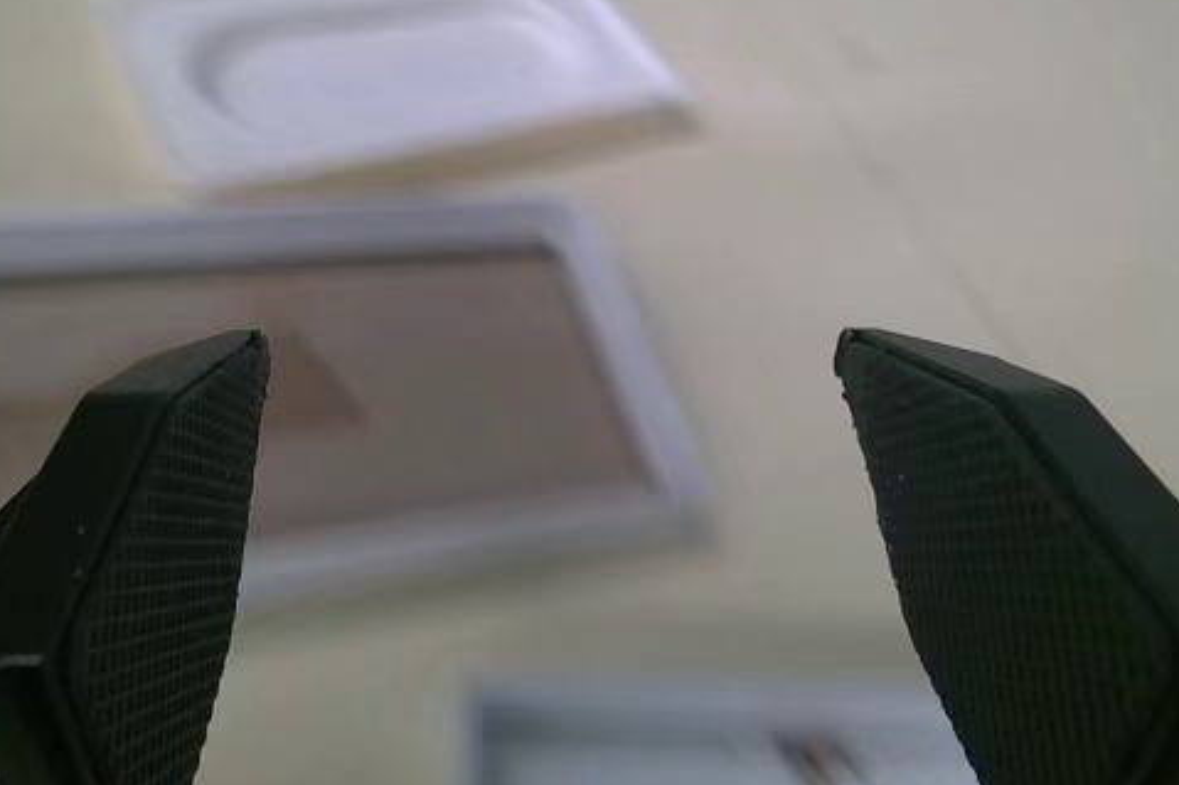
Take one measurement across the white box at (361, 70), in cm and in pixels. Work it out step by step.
True span ≈ 17.1 cm
Endpoints: (137, 87), (653, 49)
Span in the image = √((653 - 137)² + (87 - 49)²) = 517 px
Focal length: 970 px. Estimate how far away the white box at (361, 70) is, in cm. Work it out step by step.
Depth = focal length · true span / span in the image = 970 · 17.1 / 517 = 32.1 cm
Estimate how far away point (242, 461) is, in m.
0.093
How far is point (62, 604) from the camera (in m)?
0.059
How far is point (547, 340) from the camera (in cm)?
25.4
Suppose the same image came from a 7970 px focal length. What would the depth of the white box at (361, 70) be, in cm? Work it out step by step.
Depth = focal length · true span / span in the image = 7970 · 17.1 / 517 = 263.6 cm
